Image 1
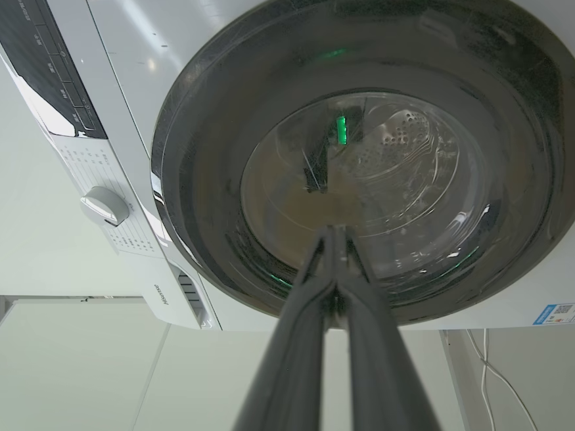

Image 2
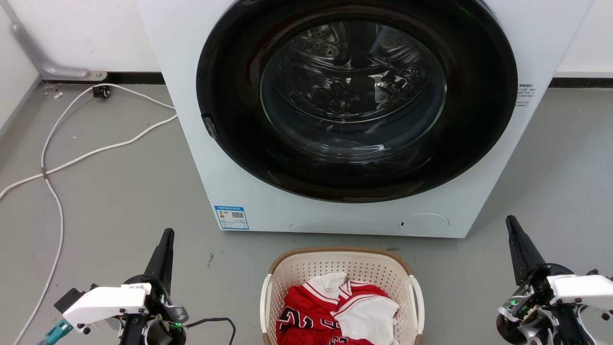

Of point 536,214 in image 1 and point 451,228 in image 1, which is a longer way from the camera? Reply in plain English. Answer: Comparing how far point 536,214 in image 1 and point 451,228 in image 1 are from the camera, the farther is point 451,228 in image 1.
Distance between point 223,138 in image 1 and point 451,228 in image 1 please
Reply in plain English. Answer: Going straight from point 223,138 in image 1 to point 451,228 in image 1 covers 33.1 cm.
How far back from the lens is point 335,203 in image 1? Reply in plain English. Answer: Measured from the camera, point 335,203 in image 1 is 44.8 cm away.
